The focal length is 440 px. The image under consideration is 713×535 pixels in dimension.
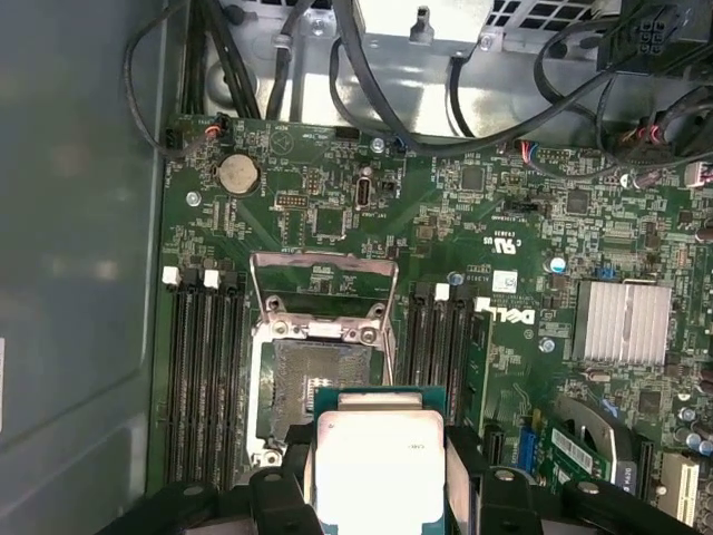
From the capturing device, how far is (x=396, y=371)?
0.24 m

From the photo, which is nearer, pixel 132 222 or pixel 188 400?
pixel 132 222

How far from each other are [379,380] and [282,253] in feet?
0.28

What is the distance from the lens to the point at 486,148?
0.24m

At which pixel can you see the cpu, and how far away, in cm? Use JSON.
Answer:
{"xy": [379, 469], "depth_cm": 14.2}

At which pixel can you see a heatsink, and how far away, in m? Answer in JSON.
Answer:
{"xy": [625, 321], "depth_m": 0.232}

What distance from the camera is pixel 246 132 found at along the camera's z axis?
0.23 m

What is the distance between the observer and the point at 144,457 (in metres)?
0.24

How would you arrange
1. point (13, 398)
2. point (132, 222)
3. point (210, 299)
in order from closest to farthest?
1. point (13, 398)
2. point (132, 222)
3. point (210, 299)

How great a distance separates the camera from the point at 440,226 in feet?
0.78

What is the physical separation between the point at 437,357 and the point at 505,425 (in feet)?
0.18

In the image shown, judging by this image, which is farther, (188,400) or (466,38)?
(188,400)

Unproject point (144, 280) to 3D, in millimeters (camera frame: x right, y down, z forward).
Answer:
(-110, 4, 227)

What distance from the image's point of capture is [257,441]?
0.787 feet

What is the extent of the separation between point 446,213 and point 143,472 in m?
0.22

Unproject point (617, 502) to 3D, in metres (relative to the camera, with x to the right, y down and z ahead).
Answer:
(0.057, 0.050, 0.095)

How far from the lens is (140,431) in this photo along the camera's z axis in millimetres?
237

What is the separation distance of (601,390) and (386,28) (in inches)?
8.57

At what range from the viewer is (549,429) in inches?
8.60
